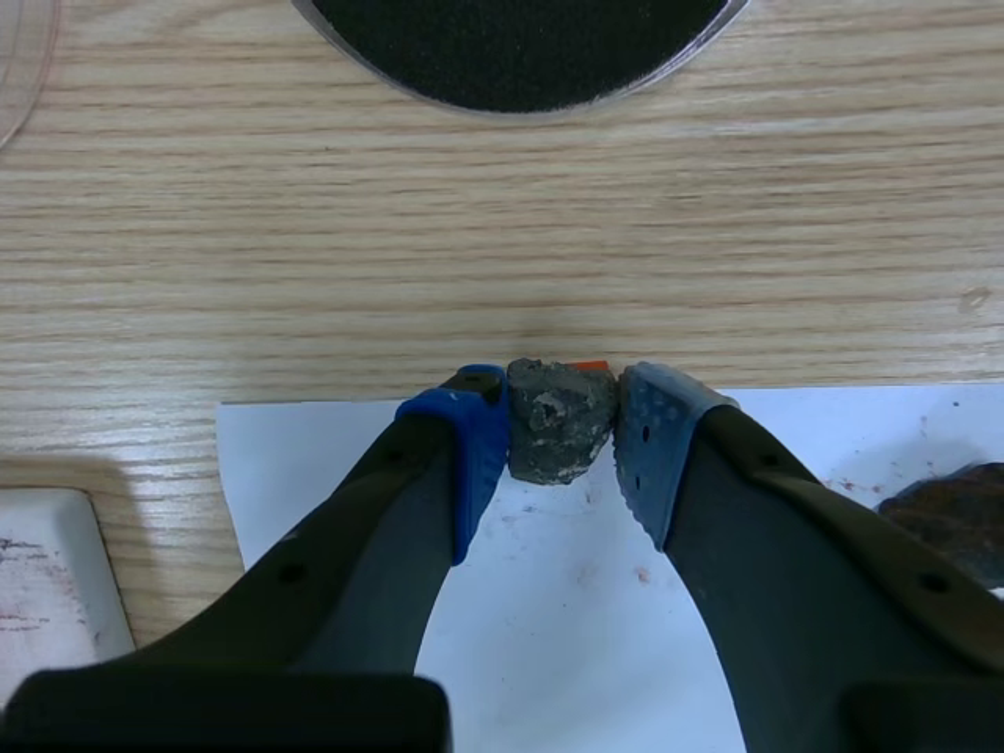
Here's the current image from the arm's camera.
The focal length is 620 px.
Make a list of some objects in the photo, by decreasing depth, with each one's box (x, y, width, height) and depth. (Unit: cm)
- white paper sheet: [218, 384, 786, 369]; 14.2 cm
- dark brown rock: [878, 463, 126, 125]; 11.7 cm
- round black dish: [293, 0, 441, 113]; 10.1 cm

